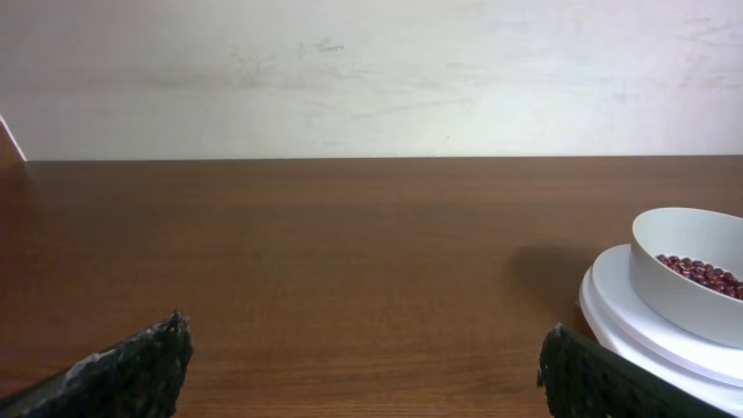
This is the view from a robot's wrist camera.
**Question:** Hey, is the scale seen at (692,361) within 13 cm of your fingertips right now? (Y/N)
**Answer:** N

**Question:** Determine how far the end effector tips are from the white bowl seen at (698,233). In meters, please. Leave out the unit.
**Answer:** 0.353

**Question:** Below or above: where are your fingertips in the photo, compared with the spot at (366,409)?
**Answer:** above

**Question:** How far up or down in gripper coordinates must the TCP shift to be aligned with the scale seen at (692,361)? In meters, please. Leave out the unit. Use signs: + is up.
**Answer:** -0.126

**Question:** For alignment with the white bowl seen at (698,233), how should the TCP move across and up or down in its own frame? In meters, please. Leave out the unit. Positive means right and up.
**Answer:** [0.276, -0.085]

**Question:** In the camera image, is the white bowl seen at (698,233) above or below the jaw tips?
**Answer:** above

